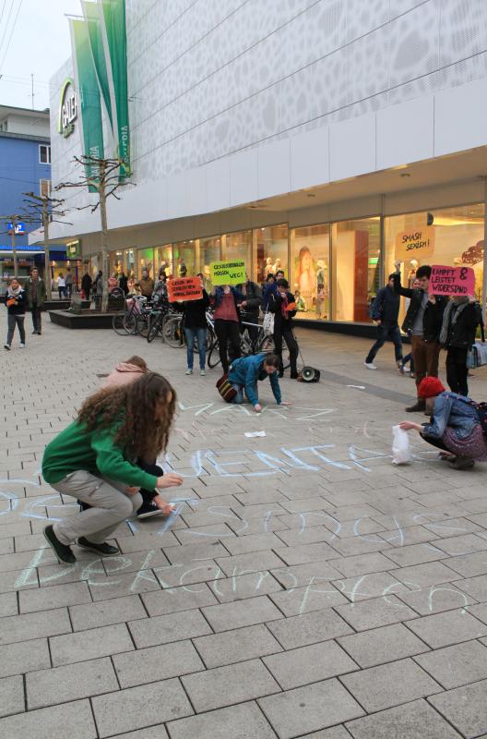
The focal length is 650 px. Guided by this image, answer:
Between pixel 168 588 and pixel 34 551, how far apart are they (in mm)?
983

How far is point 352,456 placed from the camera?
6070 millimetres

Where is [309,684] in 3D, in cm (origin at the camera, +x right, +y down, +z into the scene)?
(27, 130, 268)

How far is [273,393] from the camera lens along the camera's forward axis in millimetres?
8883

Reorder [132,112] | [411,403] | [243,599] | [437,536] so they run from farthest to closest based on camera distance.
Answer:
[132,112] > [411,403] > [437,536] > [243,599]

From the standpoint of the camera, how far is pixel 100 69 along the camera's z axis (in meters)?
30.5

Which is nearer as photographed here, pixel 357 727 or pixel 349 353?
pixel 357 727

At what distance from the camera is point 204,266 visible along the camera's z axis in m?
25.8

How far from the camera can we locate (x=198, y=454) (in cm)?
612

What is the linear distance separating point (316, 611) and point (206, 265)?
23023mm

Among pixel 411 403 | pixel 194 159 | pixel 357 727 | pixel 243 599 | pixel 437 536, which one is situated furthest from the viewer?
pixel 194 159

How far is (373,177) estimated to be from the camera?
13.3m

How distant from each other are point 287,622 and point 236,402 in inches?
215

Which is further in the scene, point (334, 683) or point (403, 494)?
point (403, 494)

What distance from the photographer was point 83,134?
3438 centimetres

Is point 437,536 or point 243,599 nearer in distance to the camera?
point 243,599

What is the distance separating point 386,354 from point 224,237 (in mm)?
11590

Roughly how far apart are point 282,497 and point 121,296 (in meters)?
17.6

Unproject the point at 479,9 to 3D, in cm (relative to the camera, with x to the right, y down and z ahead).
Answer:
(413, -629, 1137)

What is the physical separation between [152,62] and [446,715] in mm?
28265

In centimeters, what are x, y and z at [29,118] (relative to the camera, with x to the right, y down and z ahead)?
(-1966, -2306, 5975)

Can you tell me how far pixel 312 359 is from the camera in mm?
12984

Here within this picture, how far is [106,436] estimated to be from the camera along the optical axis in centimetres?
343
